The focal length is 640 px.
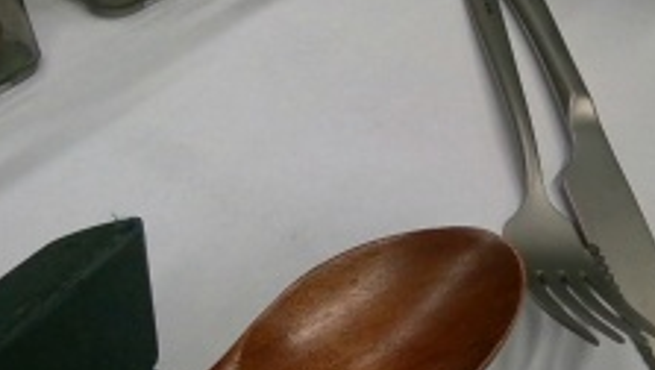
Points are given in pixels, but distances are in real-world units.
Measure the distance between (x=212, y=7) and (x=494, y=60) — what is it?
0.102 meters

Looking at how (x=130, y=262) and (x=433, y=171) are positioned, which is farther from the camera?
(x=433, y=171)

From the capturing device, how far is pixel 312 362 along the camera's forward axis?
0.134 metres

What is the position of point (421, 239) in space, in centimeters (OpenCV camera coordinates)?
(2.3, 1.3, 15.0)

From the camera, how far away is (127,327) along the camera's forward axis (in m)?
0.081

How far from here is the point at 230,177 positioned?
0.595 ft

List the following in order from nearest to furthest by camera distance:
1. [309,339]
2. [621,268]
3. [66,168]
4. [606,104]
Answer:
[309,339]
[621,268]
[66,168]
[606,104]

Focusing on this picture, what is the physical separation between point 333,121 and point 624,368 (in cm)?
10.8

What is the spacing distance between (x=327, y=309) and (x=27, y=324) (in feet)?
0.272

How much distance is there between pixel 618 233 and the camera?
169 mm

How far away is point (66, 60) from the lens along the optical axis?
212mm

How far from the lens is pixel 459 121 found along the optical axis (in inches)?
7.97

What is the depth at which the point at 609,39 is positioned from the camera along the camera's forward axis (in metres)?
0.241

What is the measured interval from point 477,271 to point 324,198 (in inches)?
2.03

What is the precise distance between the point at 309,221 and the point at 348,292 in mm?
33

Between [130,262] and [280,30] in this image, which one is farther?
[280,30]

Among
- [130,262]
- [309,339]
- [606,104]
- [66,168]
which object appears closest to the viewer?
[130,262]

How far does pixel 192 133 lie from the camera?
192mm

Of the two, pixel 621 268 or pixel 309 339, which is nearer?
pixel 309 339

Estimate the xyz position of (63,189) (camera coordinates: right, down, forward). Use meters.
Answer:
(-0.068, 0.001, 0.176)

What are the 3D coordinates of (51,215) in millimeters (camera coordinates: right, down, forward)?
(-69, 8, 170)

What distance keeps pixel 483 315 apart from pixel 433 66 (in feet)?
0.361

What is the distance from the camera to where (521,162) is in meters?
0.191
